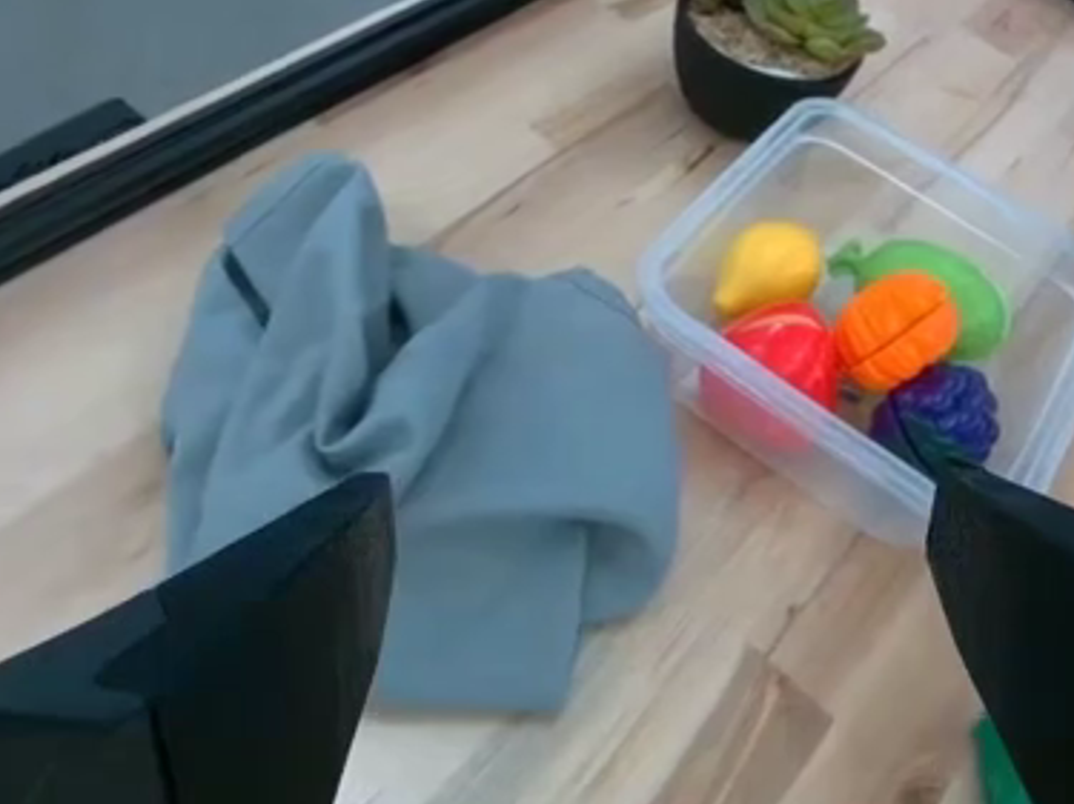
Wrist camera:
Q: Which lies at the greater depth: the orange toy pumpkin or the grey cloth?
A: orange toy pumpkin
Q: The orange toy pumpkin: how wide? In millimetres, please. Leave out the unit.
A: 50
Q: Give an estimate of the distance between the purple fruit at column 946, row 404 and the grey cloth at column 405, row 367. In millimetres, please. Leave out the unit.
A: 214
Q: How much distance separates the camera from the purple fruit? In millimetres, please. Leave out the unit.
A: 368
